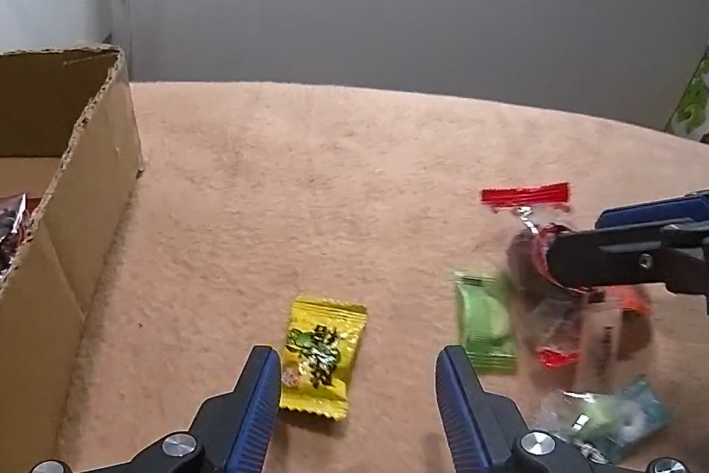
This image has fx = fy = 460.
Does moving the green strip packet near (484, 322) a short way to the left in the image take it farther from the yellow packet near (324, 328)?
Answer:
No.
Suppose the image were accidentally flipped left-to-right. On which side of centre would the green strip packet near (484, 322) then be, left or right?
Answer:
Left.
